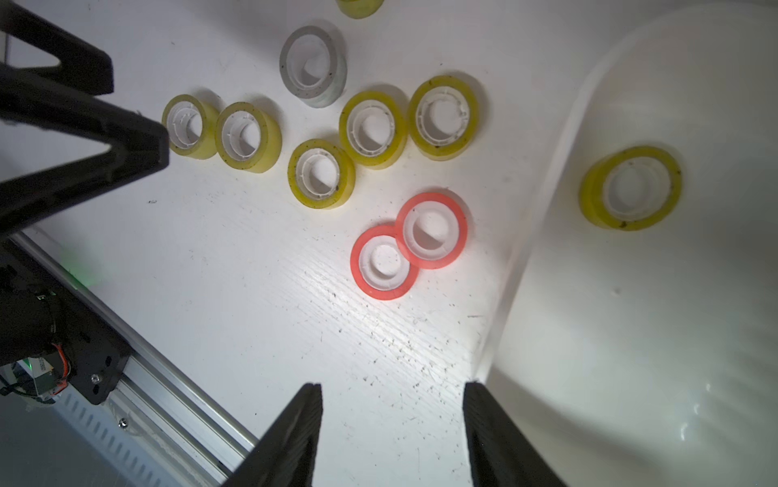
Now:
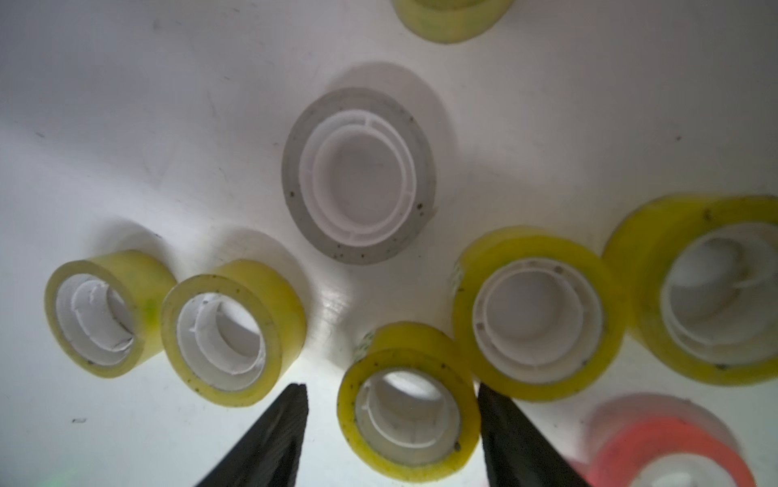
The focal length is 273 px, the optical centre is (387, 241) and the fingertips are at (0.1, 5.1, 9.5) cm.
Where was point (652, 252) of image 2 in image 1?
[414, 98]
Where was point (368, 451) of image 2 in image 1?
[298, 192]
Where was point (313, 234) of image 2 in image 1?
[288, 85]
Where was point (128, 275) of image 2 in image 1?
[205, 106]
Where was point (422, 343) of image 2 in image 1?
[327, 139]
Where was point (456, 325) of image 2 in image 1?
[340, 128]
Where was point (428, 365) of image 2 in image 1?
[328, 147]
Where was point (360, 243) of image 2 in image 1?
[306, 89]
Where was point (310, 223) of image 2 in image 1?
[287, 79]
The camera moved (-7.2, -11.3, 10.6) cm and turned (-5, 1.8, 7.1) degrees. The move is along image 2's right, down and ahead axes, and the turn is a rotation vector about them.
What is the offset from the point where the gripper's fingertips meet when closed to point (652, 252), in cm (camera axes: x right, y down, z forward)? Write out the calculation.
Match in image 1: (414, 98)
Lens distortion: small
Without the rotation = (414, 98) rotated by (5, -1.8, -7.1) degrees = (386, 65)
Shift in x = 386 - 652 = -266 px
Pixels from centre = 386 - 387 = -1 px
Depth = (focal length * move right - pixels from centre * move ahead) / shift = (273 * (-7.2) - (-1) * 10.6) / (-266) = (-1965.6 - (-10.6)) / (-266) = -1955 / (-266) = 7.3 cm
Right of the camera = (x - centre x) * depth / focal length = (652 - 387) * 7.3 / 273 = 7.1 cm
Down from the camera = (y - centre y) * depth / focal length = (252 - 241) * 7.3 / 273 = 0.3 cm
Offset = (right, down, depth) - fingertips = (7.1, 0.3, 7.3) - (0.1, 5.1, 9.5) = (7.0, -4.8, -2.2) cm
Between the fingers? no
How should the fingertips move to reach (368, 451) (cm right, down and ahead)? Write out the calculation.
Match in image 1: (298, 192)
Lens distortion: small
Without the rotation = (298, 192) rotated by (5, -1.8, -7.1) degrees = (280, 179)
Shift in y = 179 - 451 = -272 px
Pixels from centre = 179 - 241 = -62 px
Depth = (focal length * move down - pixels from centre * move ahead) / shift = (273 * (-11.3) - (-62) * 10.6) / (-272) = (-3084.9 - (-657.2)) / (-272) = -2427.7 / (-272) = 8.9 cm
Right of the camera ≈ -0.6 cm
Down from the camera ≈ 6.4 cm
Offset = (right, down, depth) - fingertips = (-0.6, 6.4, 8.9) - (0.1, 5.1, 9.5) = (-0.7, 1.3, -0.6) cm
Between the fingers? yes
